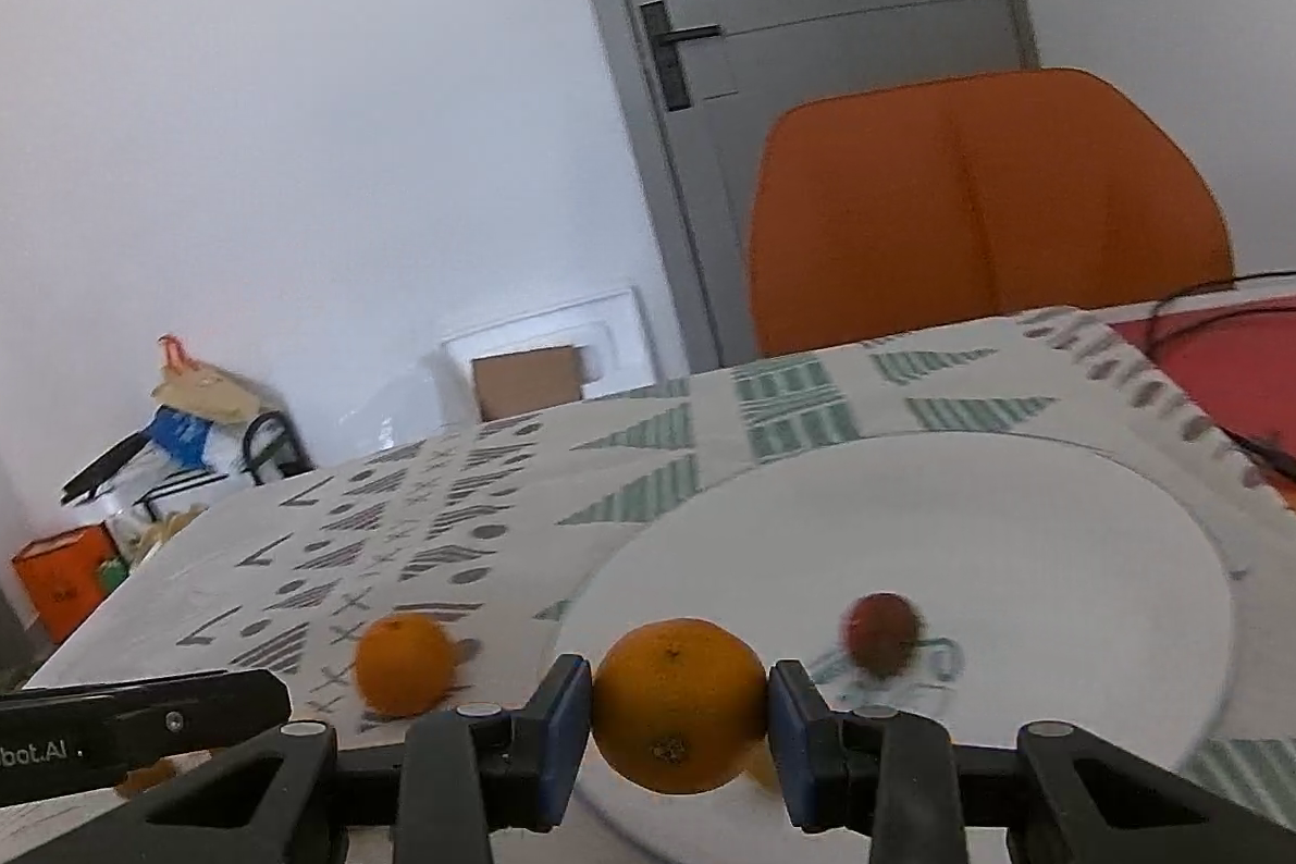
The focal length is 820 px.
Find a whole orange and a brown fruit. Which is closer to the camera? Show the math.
Whole orange: pixel (681, 716), depth ≈ 12.4 cm
Brown fruit: pixel (880, 628), depth ≈ 24.5 cm
Compare the depths: 12.4 < 24.5
Answer: whole orange
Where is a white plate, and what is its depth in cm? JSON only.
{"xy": [1069, 594], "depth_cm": 24.5}
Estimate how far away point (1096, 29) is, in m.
1.167
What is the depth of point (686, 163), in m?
1.610
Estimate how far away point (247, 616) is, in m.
0.398
